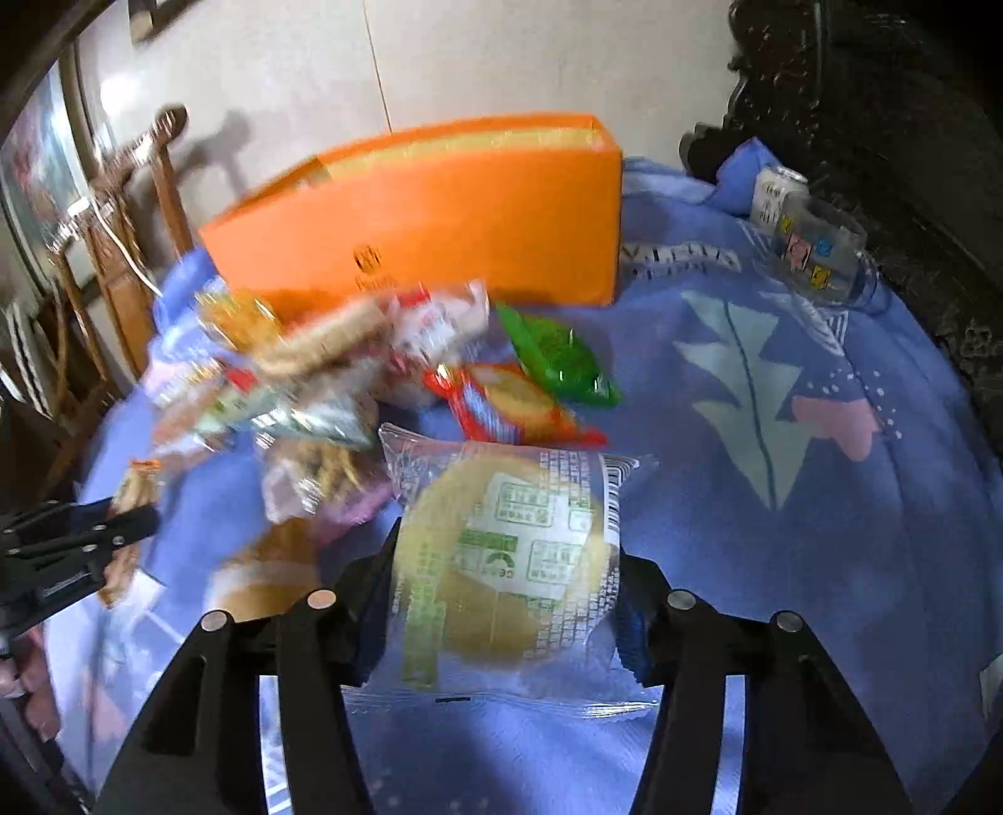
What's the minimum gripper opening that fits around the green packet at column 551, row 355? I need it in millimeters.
I'd estimate 32 millimeters.
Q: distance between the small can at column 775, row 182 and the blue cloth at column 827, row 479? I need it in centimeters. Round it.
I get 31 centimeters.
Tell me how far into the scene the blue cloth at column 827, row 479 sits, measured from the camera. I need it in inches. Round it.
6 inches from the camera.
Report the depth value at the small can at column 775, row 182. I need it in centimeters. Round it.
That's 26 centimeters.
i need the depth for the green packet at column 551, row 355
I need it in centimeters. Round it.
19 centimeters or so.
